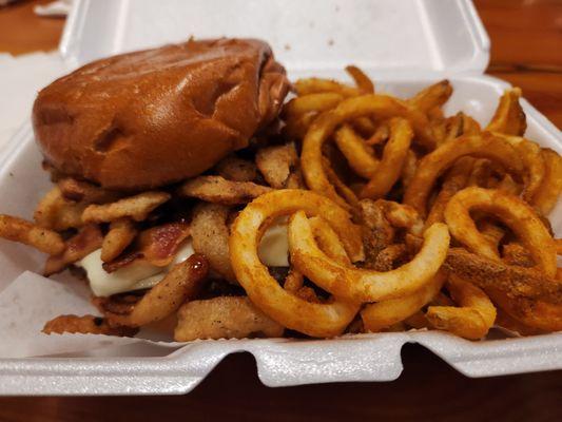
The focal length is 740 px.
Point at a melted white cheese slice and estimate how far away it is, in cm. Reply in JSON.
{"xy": [153, 273], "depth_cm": 30.9}
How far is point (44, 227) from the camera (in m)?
0.31
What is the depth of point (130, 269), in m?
0.30
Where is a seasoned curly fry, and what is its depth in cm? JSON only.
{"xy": [359, 276], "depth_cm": 26.0}
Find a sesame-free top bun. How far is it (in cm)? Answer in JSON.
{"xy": [159, 111], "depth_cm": 28.3}
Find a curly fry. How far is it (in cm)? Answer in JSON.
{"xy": [450, 157], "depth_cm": 30.9}
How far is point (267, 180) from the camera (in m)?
0.31
